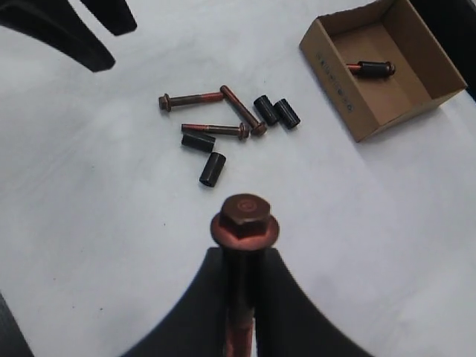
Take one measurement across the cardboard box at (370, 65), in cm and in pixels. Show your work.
Physical size ≈ 15.4 cm
Edge pixels: (326, 93), (428, 30)
Size in the image = sqrt((428 - 326)^2 + (93 - 30)^2) = 120 px
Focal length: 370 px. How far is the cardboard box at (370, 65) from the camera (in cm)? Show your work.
Distance from the camera = focal length * physical size / size in the image = 370 * 15.4 / 120 = 47.5 cm
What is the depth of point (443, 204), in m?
0.435
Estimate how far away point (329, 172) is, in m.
0.419
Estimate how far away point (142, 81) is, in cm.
40.8
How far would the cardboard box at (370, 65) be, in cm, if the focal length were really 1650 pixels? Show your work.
Distance from the camera = focal length * physical size / size in the image = 1650 * 15.4 / 120 = 211.8 cm
